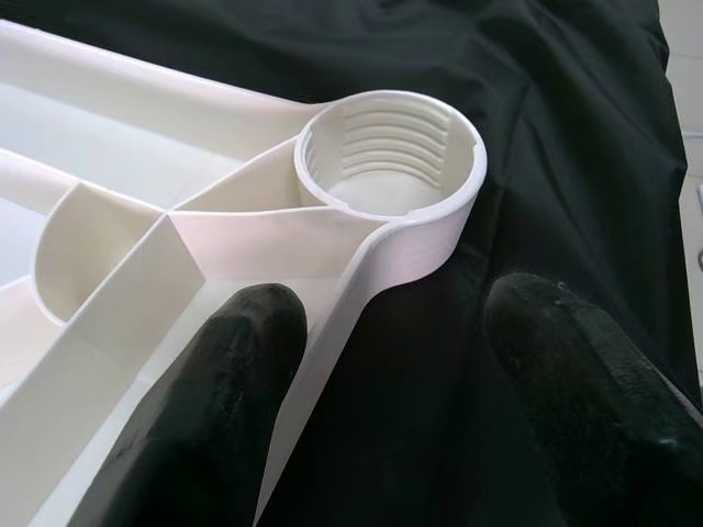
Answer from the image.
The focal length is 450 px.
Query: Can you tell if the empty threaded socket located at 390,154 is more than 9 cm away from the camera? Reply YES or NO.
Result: YES
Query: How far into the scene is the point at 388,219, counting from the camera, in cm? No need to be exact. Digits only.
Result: 13
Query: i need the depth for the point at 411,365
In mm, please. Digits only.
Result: 134
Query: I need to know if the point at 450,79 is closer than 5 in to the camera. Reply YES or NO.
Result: NO
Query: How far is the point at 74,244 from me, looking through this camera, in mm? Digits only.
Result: 149
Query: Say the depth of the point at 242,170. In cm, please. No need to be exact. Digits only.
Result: 16
